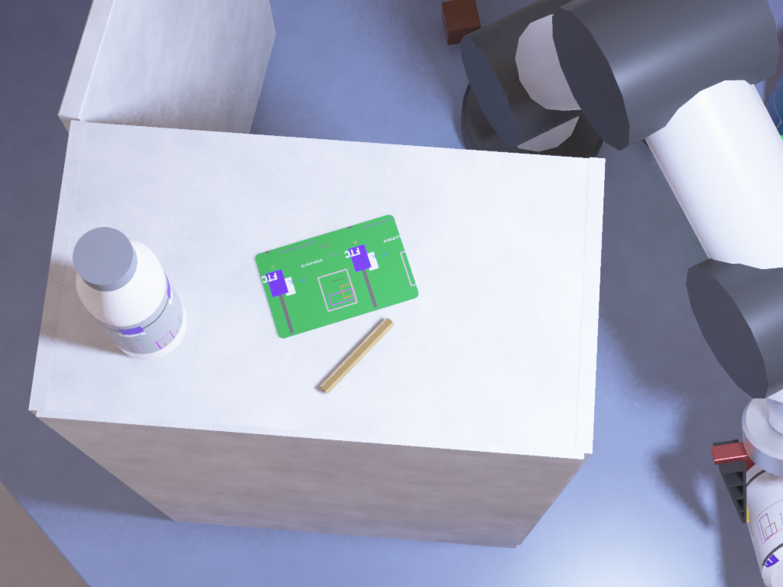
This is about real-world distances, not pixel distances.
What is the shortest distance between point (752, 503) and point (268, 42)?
638 mm

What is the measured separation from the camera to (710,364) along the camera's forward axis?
4.569ft

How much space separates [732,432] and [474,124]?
381 millimetres

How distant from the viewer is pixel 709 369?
1.392 m

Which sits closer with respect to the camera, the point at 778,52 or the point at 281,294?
the point at 281,294

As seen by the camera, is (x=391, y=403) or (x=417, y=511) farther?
(x=417, y=511)

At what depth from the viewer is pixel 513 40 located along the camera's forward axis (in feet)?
4.165

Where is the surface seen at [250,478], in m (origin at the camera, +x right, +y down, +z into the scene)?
(-0.099, 0.130, 1.031)

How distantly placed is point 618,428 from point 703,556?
13.9 centimetres

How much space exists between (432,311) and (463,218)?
0.060m

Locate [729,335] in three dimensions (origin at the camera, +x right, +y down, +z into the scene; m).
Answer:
(0.244, 0.030, 1.059)

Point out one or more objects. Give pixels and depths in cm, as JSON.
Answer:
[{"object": "cube", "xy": [459, 19], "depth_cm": 145.3}, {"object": "card", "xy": [336, 276], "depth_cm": 86.4}]

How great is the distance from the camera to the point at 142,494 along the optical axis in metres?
1.176

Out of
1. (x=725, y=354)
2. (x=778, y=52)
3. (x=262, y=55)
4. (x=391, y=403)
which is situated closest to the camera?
(x=391, y=403)

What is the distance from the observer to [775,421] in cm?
114.3

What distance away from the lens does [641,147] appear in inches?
57.12

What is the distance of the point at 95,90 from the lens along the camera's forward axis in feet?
2.993

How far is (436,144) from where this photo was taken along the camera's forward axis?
1.453m
